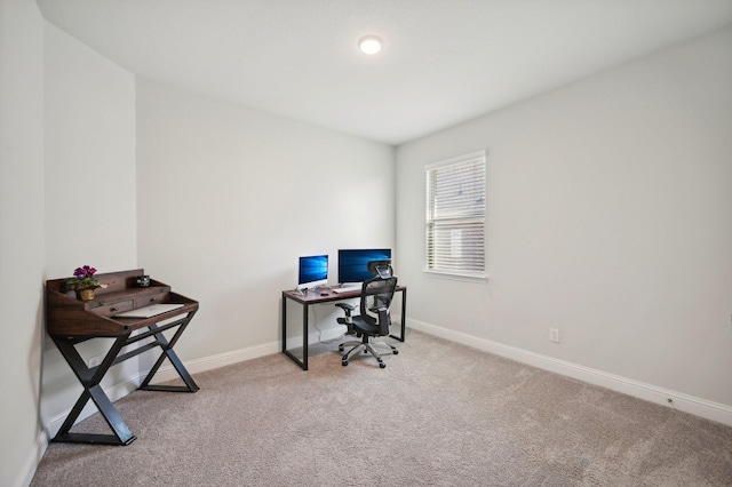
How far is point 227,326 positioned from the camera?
3021 mm

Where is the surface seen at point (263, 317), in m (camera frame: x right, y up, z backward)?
(-1.10, -0.79, -3.26)

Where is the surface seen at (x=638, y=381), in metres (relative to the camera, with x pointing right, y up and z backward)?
(2.16, -1.09, -2.40)

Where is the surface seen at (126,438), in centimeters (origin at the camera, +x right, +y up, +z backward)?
(-146, -119, -186)

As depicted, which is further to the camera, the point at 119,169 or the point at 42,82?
the point at 119,169

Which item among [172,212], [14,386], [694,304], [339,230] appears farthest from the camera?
[339,230]

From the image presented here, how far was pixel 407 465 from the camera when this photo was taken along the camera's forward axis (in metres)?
1.69

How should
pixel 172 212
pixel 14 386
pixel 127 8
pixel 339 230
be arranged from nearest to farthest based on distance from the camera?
pixel 14 386, pixel 127 8, pixel 172 212, pixel 339 230

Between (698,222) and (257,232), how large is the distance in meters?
3.63

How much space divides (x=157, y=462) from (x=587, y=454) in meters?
2.47

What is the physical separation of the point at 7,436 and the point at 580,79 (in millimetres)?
4379

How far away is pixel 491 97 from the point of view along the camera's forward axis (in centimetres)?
297

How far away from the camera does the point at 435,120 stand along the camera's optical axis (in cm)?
354

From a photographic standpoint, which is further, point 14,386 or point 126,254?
point 126,254

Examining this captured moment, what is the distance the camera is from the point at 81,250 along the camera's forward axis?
83.3 inches

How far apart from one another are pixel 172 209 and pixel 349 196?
201 cm

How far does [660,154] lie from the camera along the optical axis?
7.47ft

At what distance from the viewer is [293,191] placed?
3.47 m

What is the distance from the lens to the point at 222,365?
2.97 metres

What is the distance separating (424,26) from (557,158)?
1.75 m

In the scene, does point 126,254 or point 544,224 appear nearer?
point 126,254

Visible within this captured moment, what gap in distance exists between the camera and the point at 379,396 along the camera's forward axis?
8.04ft

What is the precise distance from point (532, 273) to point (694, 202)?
4.11ft
